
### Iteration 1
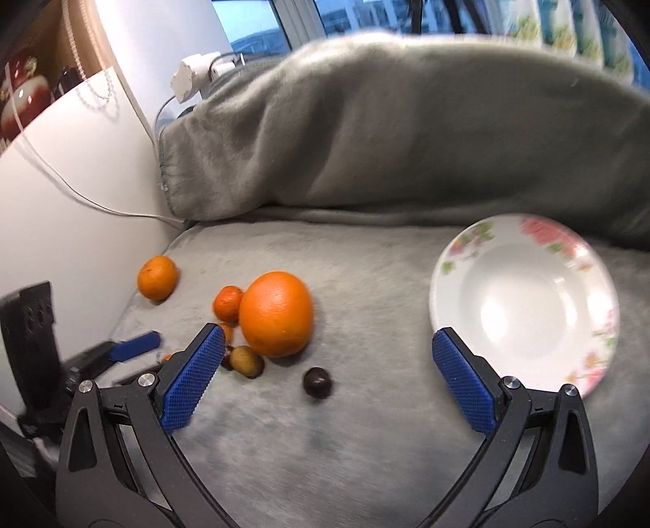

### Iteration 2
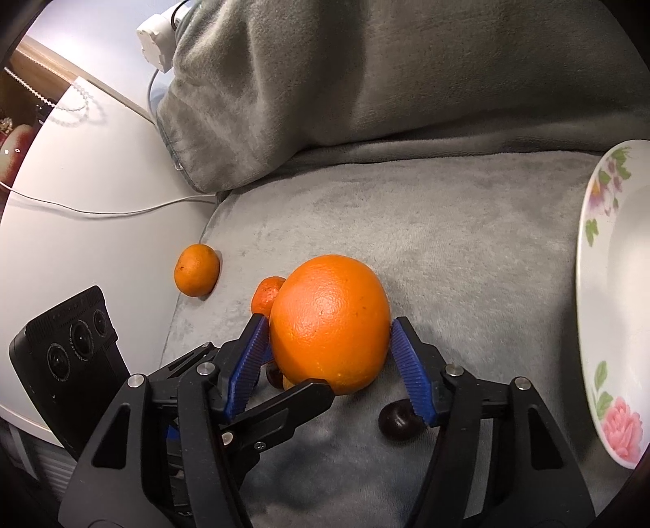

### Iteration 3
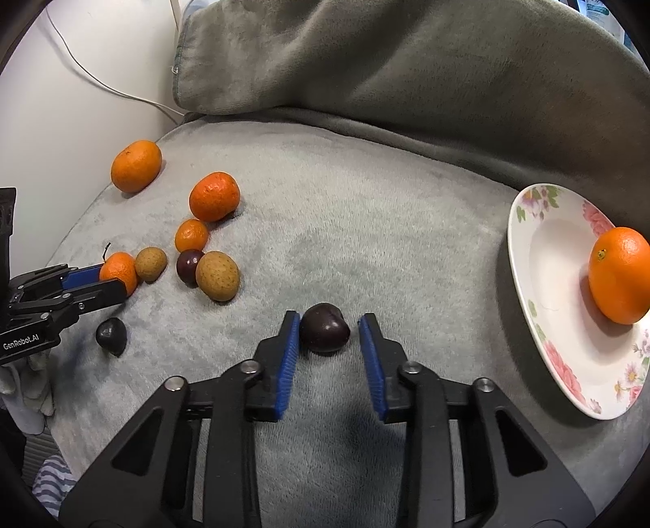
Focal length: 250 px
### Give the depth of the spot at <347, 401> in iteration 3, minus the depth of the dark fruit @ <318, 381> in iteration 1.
-0.066m

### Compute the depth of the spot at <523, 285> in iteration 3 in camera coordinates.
0.098m

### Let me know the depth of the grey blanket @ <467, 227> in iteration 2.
0.137m

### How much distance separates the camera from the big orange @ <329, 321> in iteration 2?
0.105m

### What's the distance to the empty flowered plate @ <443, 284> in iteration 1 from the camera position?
0.179m

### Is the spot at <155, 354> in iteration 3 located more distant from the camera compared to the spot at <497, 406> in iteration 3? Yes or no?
yes

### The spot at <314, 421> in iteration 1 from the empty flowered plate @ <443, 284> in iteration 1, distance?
0.146m

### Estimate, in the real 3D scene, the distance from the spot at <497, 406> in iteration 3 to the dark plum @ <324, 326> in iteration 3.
0.081m

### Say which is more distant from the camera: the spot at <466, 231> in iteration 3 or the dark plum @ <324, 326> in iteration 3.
the spot at <466, 231> in iteration 3

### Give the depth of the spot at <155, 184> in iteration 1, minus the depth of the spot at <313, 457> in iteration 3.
0.299m

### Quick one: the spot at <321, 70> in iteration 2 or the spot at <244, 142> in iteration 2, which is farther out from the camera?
the spot at <244, 142> in iteration 2

